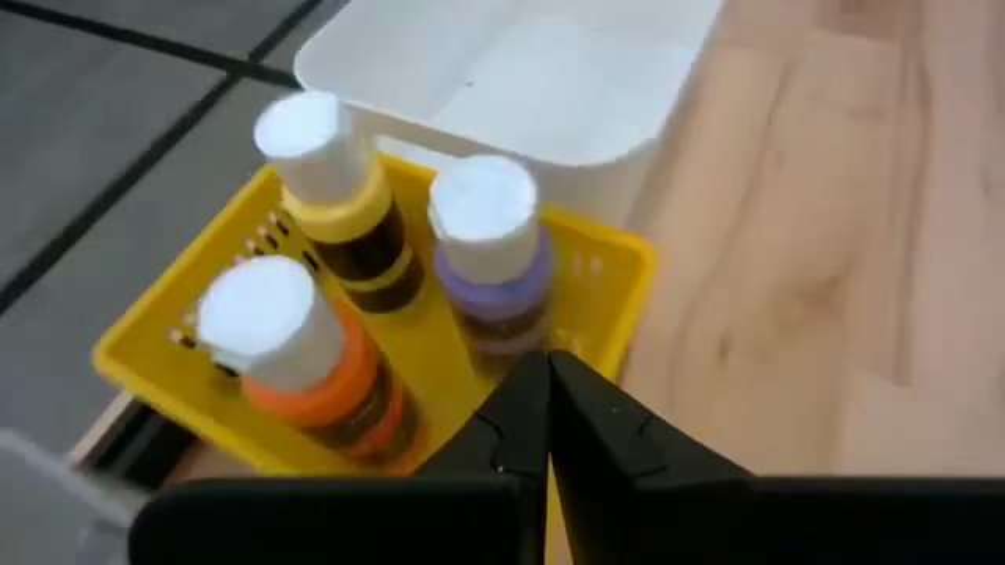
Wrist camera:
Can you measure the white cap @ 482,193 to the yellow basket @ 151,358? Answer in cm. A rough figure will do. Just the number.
14
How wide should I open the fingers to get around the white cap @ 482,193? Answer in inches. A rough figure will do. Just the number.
1
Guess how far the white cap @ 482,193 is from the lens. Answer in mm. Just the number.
121
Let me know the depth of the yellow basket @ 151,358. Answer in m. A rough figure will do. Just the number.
0.17
